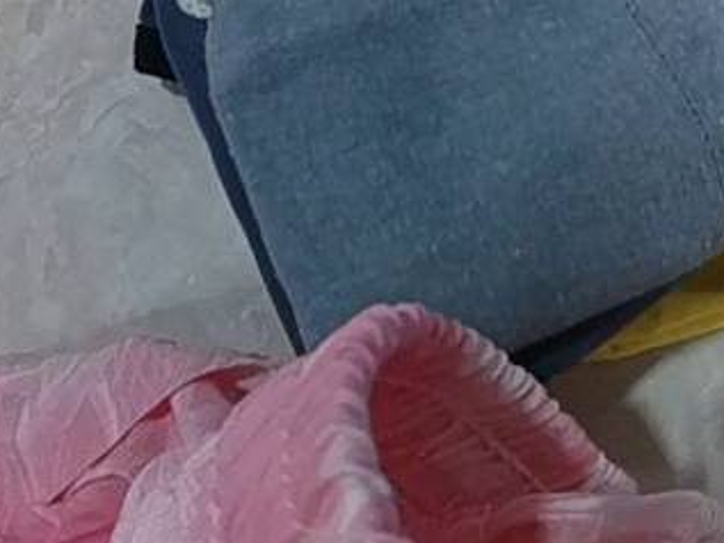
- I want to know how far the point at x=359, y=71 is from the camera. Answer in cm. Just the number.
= 13.8
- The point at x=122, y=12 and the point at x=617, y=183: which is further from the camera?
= point at x=122, y=12
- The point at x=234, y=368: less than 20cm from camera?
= no
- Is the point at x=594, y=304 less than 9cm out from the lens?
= no
